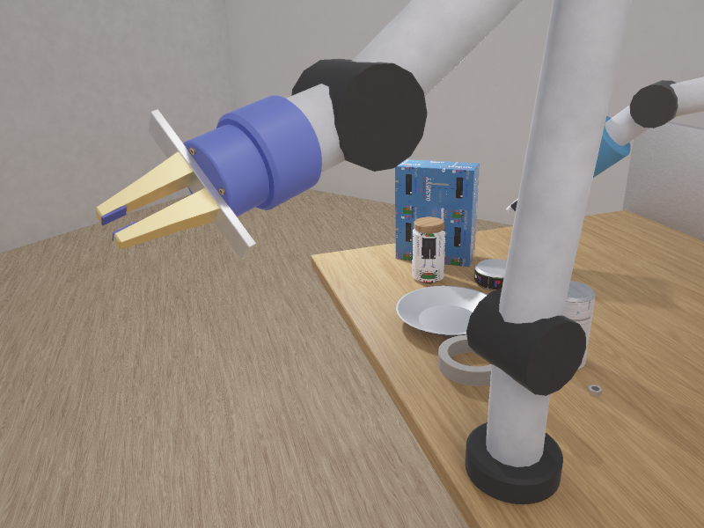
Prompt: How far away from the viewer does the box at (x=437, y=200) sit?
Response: 117.7 centimetres

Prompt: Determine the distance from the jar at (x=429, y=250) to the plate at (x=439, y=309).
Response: 13.2 centimetres

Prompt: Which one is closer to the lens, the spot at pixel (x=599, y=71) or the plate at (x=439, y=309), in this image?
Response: The spot at pixel (x=599, y=71)

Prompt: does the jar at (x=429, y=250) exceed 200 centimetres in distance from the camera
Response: No

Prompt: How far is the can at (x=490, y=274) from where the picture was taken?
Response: 109.0 centimetres

